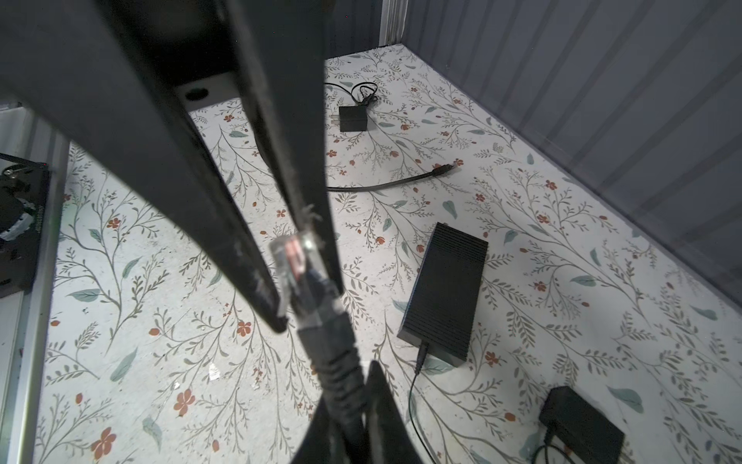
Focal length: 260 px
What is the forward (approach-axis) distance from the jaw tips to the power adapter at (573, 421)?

2.6 inches

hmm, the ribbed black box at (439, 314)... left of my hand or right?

right

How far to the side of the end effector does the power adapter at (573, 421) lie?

right: 7.4 inches

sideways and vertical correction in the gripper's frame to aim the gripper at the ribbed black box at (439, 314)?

right: 3.4 inches, down: 4.4 inches

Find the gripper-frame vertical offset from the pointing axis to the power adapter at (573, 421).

down: 6.1 inches

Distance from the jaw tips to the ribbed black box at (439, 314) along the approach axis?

5.5 inches

